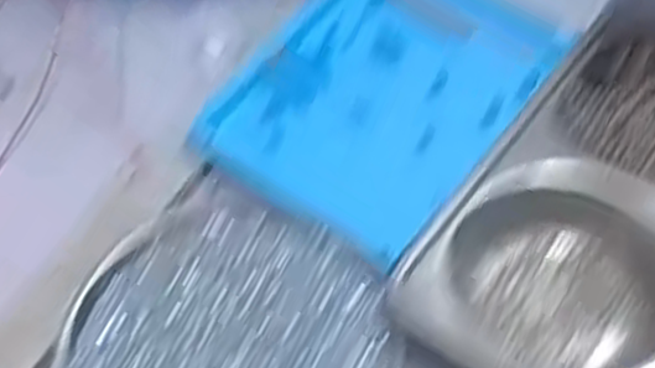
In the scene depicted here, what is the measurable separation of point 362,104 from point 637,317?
16.8 cm

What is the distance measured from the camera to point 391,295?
1.359 feet

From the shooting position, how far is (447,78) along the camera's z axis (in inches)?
19.37

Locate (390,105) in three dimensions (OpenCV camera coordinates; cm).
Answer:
(3.1, -3.9, 48.8)

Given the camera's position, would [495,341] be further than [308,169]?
No

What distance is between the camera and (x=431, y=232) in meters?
0.42

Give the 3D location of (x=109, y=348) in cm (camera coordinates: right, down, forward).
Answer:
(-9.1, 6.9, 41.9)

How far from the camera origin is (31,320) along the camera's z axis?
1.437ft

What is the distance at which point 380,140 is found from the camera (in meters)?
0.48

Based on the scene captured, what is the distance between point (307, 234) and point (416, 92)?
10.0 centimetres

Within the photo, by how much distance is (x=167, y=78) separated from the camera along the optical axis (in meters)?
0.51

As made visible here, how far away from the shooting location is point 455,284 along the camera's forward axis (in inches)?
16.82

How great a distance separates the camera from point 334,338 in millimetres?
417

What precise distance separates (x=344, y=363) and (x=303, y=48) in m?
0.17

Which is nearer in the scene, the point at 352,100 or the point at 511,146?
the point at 511,146

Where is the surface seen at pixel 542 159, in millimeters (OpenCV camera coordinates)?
(97, -11, 440)

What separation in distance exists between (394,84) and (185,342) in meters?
0.17

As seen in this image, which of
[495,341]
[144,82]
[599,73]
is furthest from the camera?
[144,82]

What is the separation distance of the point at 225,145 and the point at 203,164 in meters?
0.01

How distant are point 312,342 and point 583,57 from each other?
0.616ft

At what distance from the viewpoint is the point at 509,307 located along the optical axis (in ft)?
1.40

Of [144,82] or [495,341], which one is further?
[144,82]

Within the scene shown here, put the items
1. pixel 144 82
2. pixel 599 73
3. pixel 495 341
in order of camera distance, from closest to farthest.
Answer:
1. pixel 495 341
2. pixel 599 73
3. pixel 144 82
